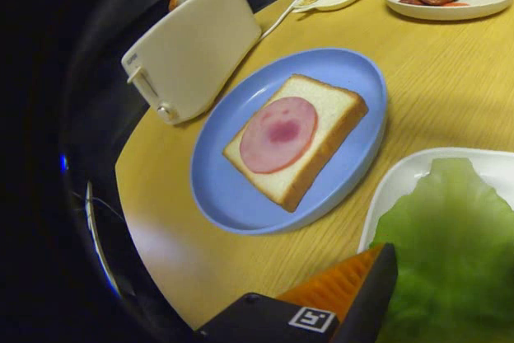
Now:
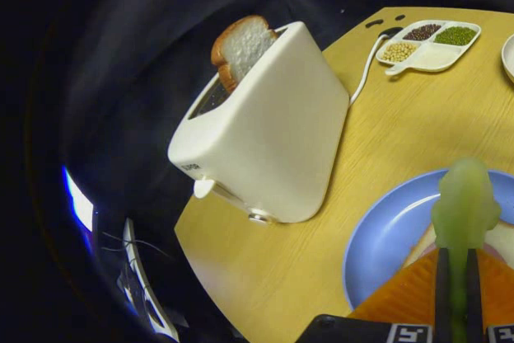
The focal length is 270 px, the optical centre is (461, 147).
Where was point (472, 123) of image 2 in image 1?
[344, 36]
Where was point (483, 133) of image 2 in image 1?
[349, 41]
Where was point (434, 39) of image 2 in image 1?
out of view
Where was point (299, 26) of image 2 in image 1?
out of view
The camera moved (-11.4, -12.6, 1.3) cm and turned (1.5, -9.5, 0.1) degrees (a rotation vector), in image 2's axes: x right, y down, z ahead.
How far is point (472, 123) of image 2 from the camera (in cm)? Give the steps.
Same point in image 1: (344, 36)
Lens distortion: too large to triangulate
Depth by eye ≈ 31.4 cm
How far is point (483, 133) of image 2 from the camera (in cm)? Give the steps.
Same point in image 1: (349, 41)
Lens distortion: too large to triangulate
Depth by eye ≈ 30.3 cm
